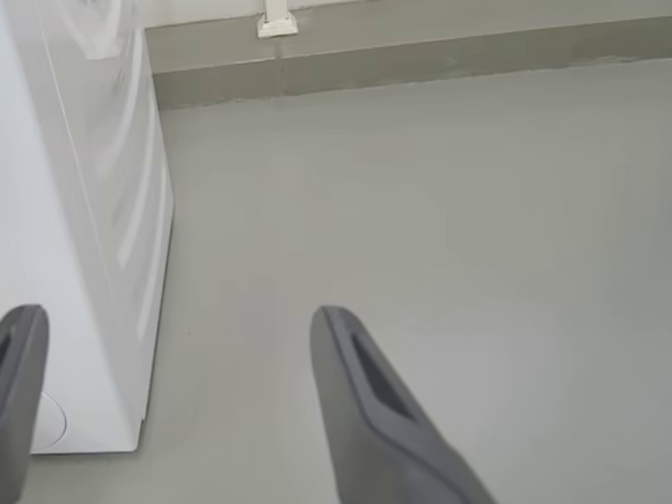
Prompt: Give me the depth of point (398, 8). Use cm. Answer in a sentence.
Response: Seen from the camera, point (398, 8) lies at a depth of 139.0 cm.

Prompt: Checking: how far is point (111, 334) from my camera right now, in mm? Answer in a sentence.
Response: From the viewpoint of this photo, point (111, 334) is 526 mm away.

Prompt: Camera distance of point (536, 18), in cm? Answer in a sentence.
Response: Looking through the camera, point (536, 18) is about 129.6 cm away.

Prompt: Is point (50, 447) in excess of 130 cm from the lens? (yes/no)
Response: no

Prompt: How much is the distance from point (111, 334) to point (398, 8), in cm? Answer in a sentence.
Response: The Euclidean distance from point (111, 334) to point (398, 8) measures 106.5 cm.

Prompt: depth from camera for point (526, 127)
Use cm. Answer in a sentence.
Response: Point (526, 127) lies at roughly 114.2 cm from the camera.

